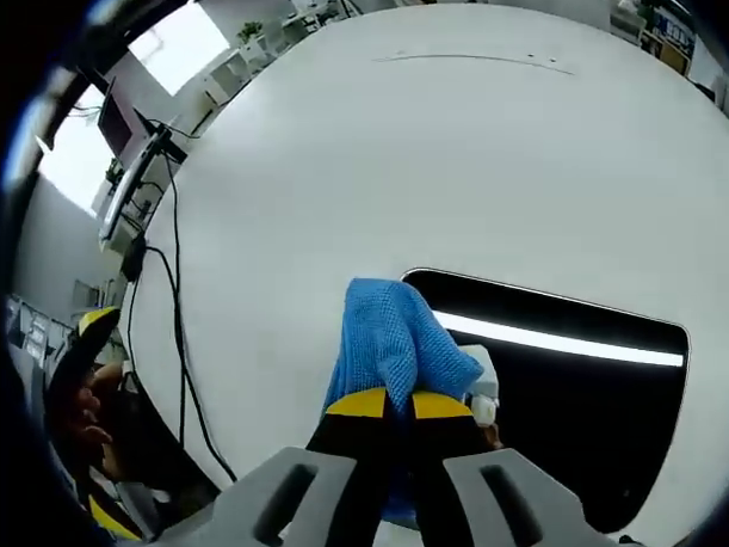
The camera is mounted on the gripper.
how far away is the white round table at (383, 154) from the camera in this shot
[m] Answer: approximately 0.20 metres
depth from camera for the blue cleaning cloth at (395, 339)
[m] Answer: approximately 0.11 metres
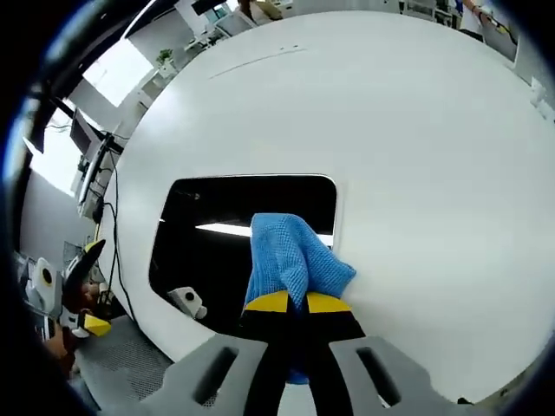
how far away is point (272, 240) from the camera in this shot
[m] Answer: approximately 0.12 metres
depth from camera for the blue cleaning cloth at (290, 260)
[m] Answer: approximately 0.11 metres
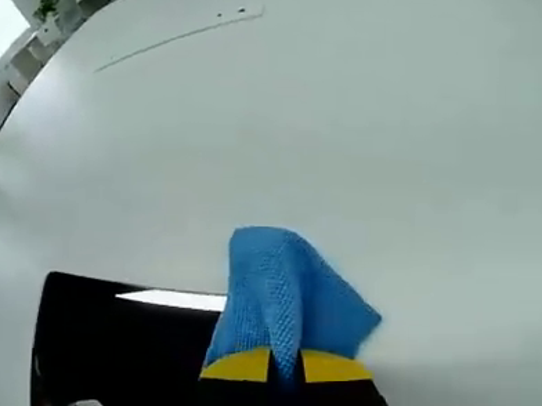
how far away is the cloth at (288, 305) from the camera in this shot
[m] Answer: approximately 0.10 metres
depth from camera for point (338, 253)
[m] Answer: approximately 0.15 metres
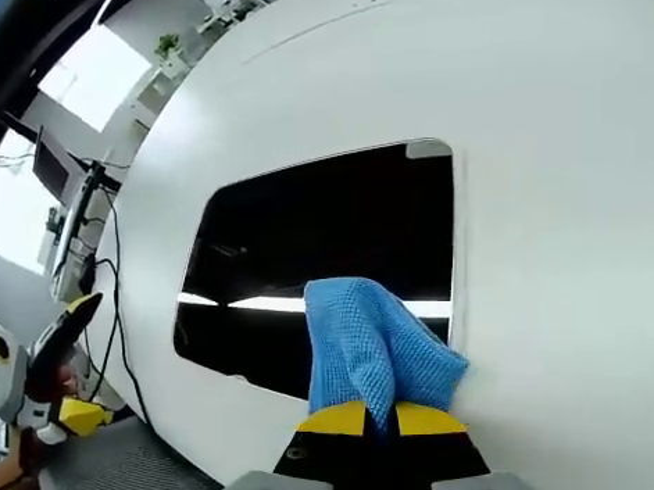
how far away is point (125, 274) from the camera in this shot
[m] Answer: approximately 0.37 metres
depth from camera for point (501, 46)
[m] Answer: approximately 0.18 metres
